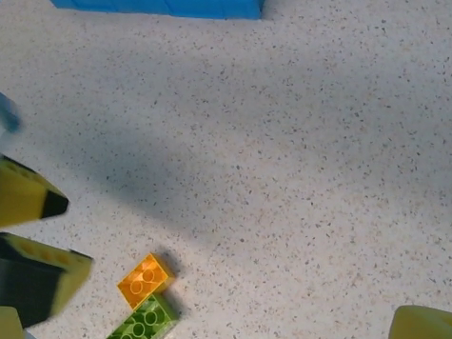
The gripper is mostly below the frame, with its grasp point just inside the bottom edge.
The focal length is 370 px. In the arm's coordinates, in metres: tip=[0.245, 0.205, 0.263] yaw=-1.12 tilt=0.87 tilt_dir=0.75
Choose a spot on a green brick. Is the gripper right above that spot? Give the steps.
Green brick: at (150, 321)
Where the gripper would land: (304, 325)
Error right in the picture ≈ -0.136 m
Error up in the picture ≈ 0.005 m
Picture right, in the arm's axes = (cos(yaw), sin(yaw)) = (cos(-1.12), sin(-1.12)) = (0.436, -0.900)
Picture up, in the arm's axes = (-sin(yaw), cos(yaw)) = (0.900, 0.436)
Move = error right × picture right + error up × picture up = -0.136 × (0.436, -0.900) + 0.005 × (0.900, 0.436) = (-0.055, 0.125) m
Goal = tip + move = (0.245, 0.205) + (-0.055, 0.125) = (0.190, 0.330) m
Distance to move = √((-0.055)² + 0.125²) = 0.137 m
Lined up (within 0.02 m)? 0.137 ≥ 0.02, so no
